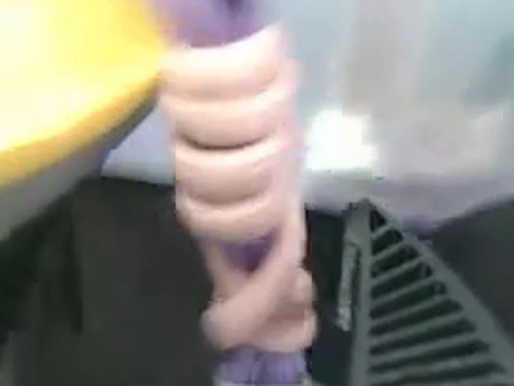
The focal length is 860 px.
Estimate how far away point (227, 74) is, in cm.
10.9
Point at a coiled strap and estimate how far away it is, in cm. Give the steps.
Pixel: (225, 95)
Opposite edges: (176, 198), (297, 187)
Size in pixels = sqrt((297 - 176)^2 + (198 - 187)^2) = 121 px
True size ≈ 1.7 cm
Distance = focal length * true size / size in pixels = 860 * 1.7 / 121 = 12.1 cm
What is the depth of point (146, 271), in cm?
24.7
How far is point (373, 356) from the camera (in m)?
0.100
